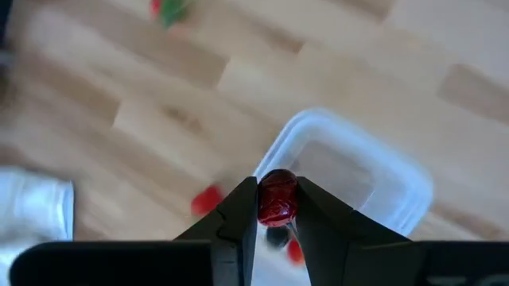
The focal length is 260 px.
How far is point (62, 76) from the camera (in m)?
0.321
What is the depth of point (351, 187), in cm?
24.7
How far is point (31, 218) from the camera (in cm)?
33.5
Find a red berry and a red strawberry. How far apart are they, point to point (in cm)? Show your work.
Red berry: pixel (207, 199), depth ≈ 28.2 cm
Red strawberry: pixel (296, 255), depth ≈ 26.4 cm
Difference in the image plane ≈ 10.8 cm
Depth difference = 28.2 - 26.4 = 1.8 cm
Distance = √(difference in the image plane² + depth difference²) = √(10.8² + 1.8²) = 10.9 cm
